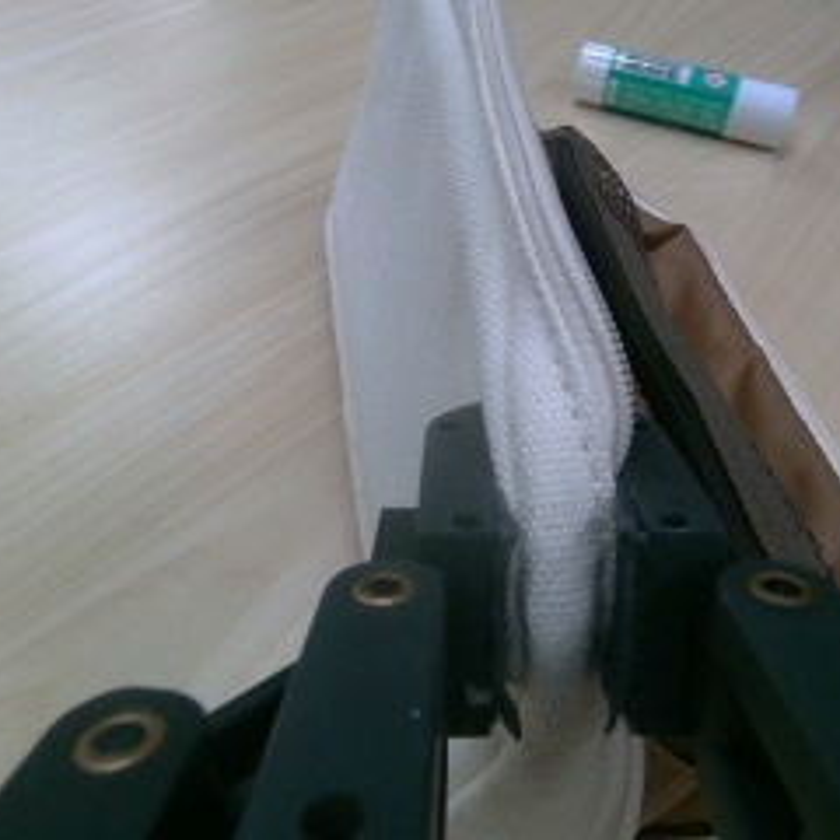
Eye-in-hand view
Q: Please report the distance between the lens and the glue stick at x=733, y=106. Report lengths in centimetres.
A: 33.3 centimetres or so.
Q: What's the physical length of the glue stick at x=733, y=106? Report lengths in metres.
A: Somewhere around 0.097 metres.
